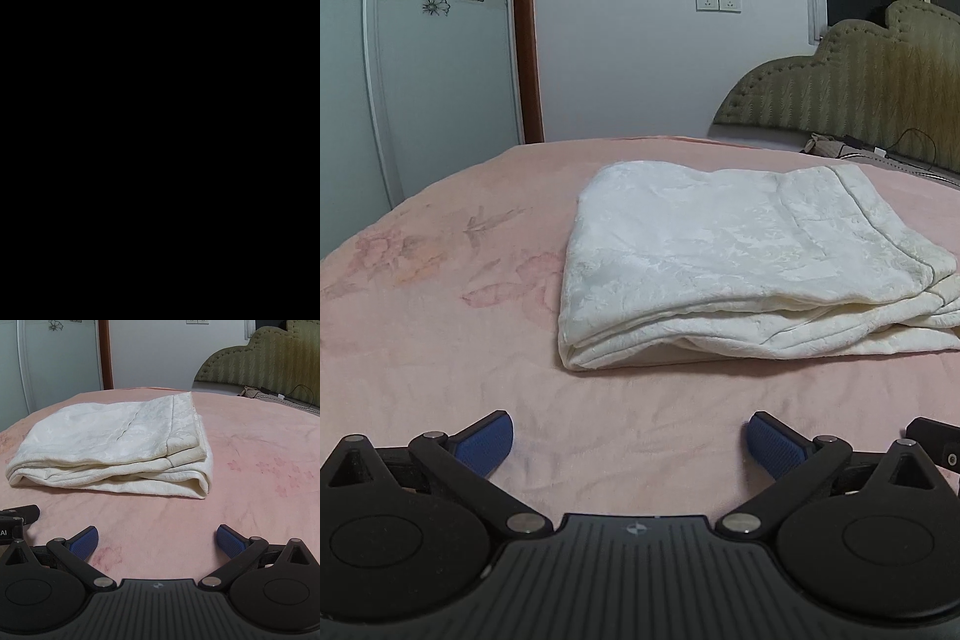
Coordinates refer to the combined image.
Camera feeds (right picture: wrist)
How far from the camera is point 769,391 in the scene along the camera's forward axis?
0.161 metres

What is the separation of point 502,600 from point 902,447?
0.335 feet

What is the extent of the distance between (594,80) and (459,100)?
1.913 ft

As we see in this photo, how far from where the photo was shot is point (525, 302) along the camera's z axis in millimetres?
221

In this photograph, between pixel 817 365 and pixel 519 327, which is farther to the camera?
pixel 519 327

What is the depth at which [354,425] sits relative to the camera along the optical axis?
138 millimetres

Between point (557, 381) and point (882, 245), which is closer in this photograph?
point (557, 381)

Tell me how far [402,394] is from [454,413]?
3.6 cm

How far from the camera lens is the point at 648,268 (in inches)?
6.82

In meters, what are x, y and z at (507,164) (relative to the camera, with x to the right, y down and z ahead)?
(-0.204, -0.241, 0.510)

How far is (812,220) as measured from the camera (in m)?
0.256

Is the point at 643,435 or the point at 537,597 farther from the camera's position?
the point at 643,435

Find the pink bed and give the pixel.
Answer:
(392, 295)

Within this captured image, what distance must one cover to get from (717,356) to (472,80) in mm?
1304

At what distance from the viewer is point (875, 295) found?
6.82 inches

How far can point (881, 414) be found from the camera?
14.4 cm

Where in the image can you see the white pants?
(758, 267)

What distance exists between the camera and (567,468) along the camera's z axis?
13.4 cm

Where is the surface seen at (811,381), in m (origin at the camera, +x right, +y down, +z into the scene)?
(0.083, 0.029, 0.163)
